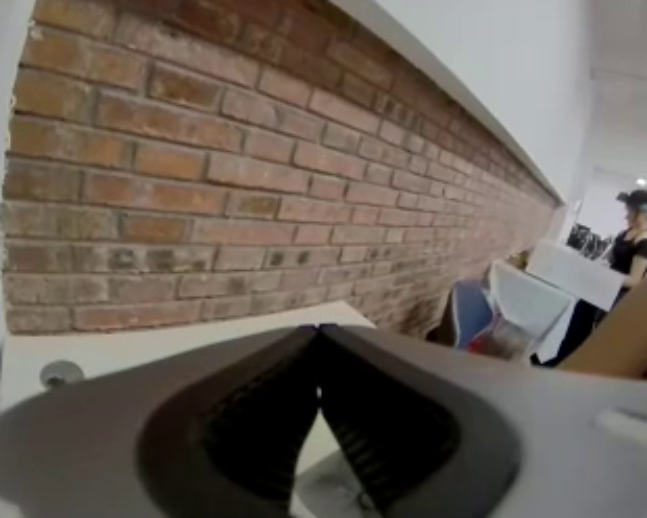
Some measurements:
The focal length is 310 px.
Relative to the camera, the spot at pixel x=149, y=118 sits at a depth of 39.4 cm.
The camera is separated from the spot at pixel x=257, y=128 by 52.3 cm.
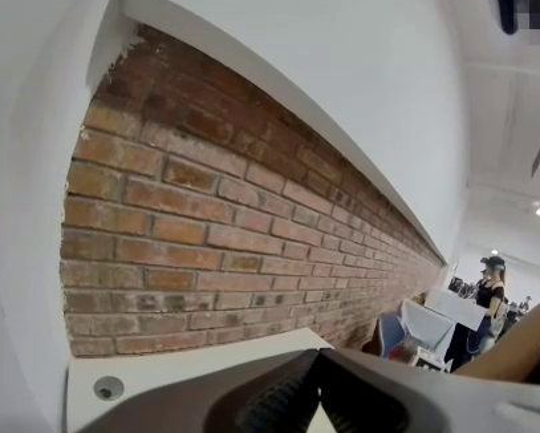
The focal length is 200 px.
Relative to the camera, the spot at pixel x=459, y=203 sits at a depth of 224.7 cm.
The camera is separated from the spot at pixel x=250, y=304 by 58.5 cm.
